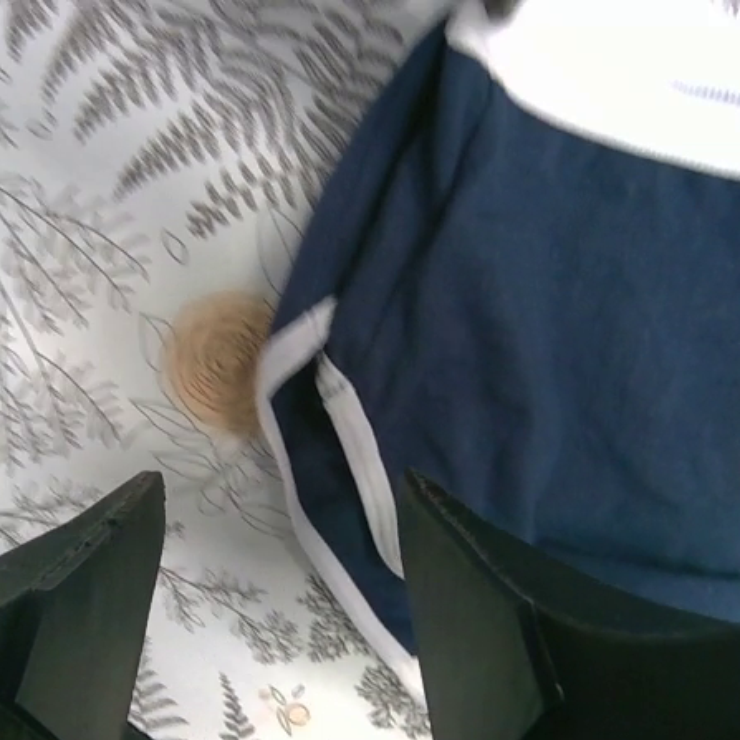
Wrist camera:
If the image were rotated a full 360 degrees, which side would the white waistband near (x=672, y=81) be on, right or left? right
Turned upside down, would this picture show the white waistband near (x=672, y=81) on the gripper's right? no
